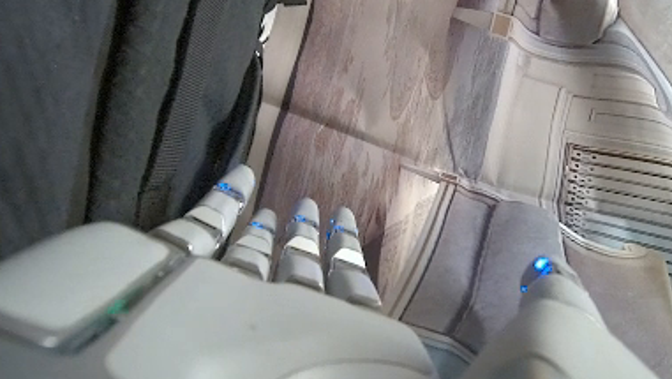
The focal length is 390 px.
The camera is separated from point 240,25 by 25.4 cm.
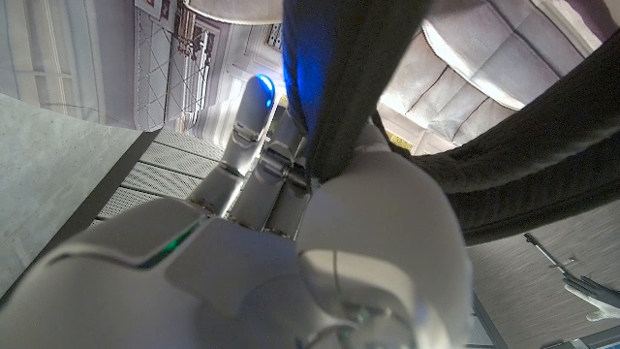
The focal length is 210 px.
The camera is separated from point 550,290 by 141.9 cm.
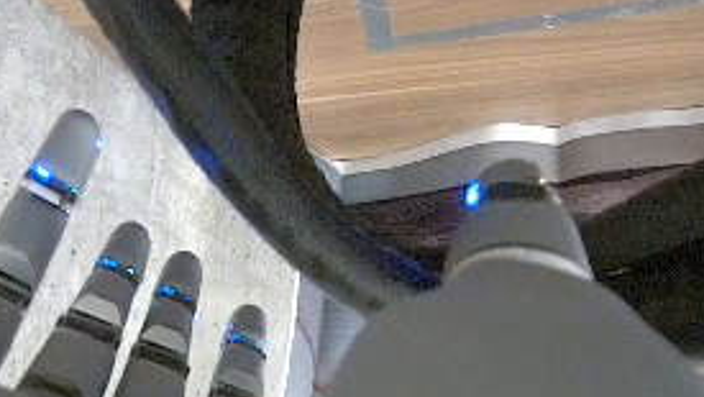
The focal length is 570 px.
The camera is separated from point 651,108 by 61.6 cm.
